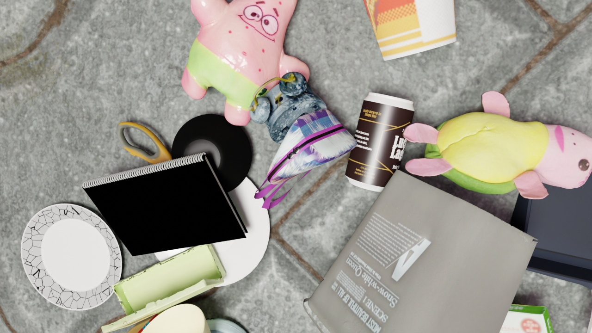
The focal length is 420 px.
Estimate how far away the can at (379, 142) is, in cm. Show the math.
Endpoints: (392, 96), (369, 190)
Actual span ≈ 13.6 cm
Span in pixels = √((392 - 369)² + (190 - 96)²) = 97 px
Depth = focal length · actual span / span in pixels = 420 · 13.6 / 97 = 58.9 cm
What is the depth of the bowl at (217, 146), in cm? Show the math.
Endpoints: (181, 127), (249, 169)
Actual span ≈ 11.8 cm
Span in pixels = √((249 - 181)² + (169 - 127)²) = 80 px
Depth = focal length · actual span / span in pixels = 420 · 11.8 / 80 = 62.0 cm
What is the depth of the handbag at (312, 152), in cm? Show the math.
Endpoints: (255, 198), (347, 130)
Actual span ≈ 16.1 cm
Span in pixels = √((347 - 255)² + (198 - 130)²) = 114 px
Depth = focal length · actual span / span in pixels = 420 · 16.1 / 114 = 59.3 cm
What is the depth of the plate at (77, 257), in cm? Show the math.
Endpoints: (69, 203), (70, 310)
Actual span ≈ 18.4 cm
Span in pixels = √((70 - 69)² + (310 - 203)²) = 107 px
Depth = focal length · actual span / span in pixels = 420 · 18.4 / 107 = 72.2 cm
